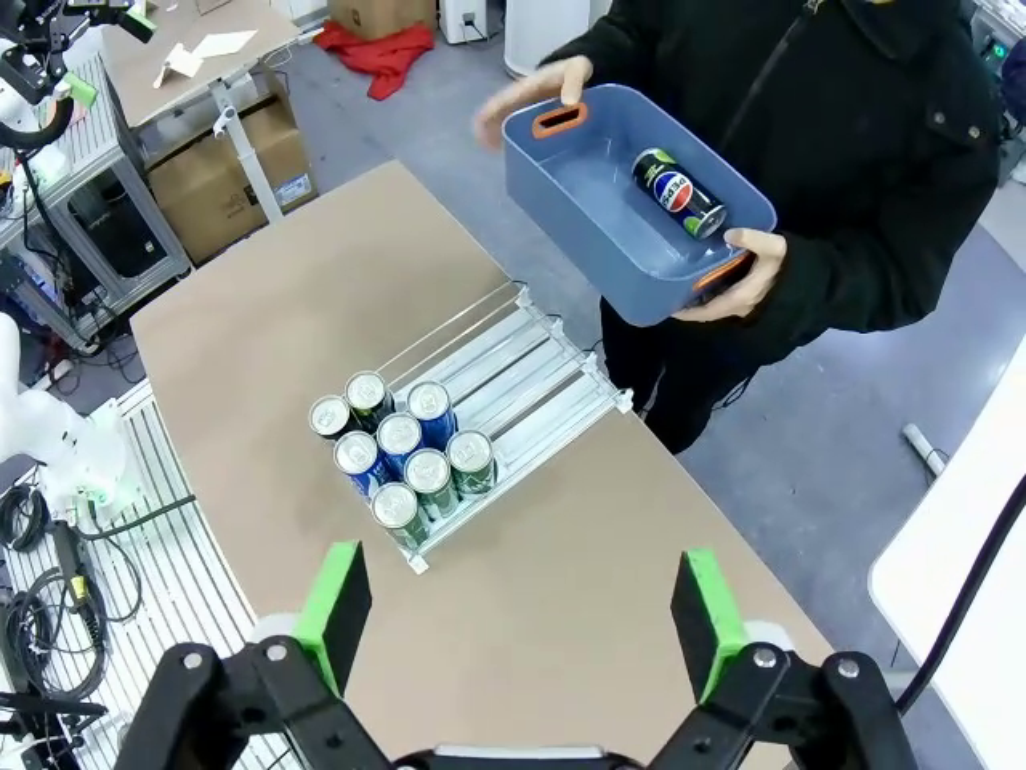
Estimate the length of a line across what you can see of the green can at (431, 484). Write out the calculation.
True span ≈ 4.3 cm
Opposite edges: (414, 490), (450, 478)
Span in the image = √((450 - 414)² + (490 - 478)²) = 38 px
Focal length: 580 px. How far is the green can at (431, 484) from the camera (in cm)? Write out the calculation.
Depth = focal length · true span / span in the image = 580 · 4.3 / 38 = 65.6 cm
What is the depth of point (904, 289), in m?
0.553
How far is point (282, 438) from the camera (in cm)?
79.9
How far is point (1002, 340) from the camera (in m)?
1.909
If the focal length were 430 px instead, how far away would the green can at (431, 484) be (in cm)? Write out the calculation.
Depth = focal length · true span / span in the image = 430 · 4.3 / 38 = 48.7 cm
